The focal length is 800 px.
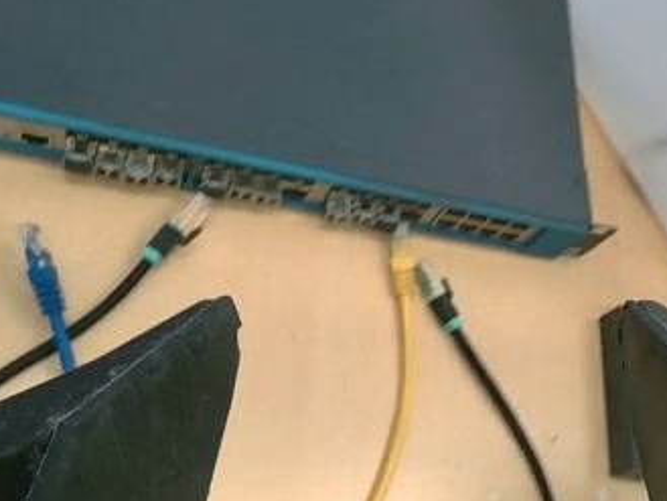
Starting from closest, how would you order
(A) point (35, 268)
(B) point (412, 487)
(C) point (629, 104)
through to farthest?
(A) point (35, 268), (B) point (412, 487), (C) point (629, 104)

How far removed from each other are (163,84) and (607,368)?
0.299m

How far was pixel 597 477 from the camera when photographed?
442mm

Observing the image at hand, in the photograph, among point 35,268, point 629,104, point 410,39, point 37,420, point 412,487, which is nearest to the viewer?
point 37,420

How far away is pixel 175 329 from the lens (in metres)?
0.130

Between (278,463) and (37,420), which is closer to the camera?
(37,420)

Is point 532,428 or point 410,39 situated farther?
point 410,39

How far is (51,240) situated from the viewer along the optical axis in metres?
0.408

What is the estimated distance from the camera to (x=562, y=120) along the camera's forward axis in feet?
1.587

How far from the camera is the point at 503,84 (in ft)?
1.576

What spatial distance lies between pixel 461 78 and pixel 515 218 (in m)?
0.093

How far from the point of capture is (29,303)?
39.4 centimetres

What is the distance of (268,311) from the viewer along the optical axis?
0.426 m

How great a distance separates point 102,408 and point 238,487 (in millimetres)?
301

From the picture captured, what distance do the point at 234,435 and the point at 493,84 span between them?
25.3 cm

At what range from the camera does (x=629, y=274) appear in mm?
506

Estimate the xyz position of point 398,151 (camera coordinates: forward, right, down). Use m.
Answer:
(0.437, 0.036, -0.055)

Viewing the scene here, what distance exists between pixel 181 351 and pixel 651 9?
0.421 m

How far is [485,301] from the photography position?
46.6 centimetres

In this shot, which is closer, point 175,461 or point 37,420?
point 37,420

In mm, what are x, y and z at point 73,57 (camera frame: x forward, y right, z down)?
(402, -123, -93)

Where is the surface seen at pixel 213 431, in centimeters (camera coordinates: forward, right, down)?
(14.3, -2.0, 3.1)

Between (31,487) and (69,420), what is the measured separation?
0.42 inches
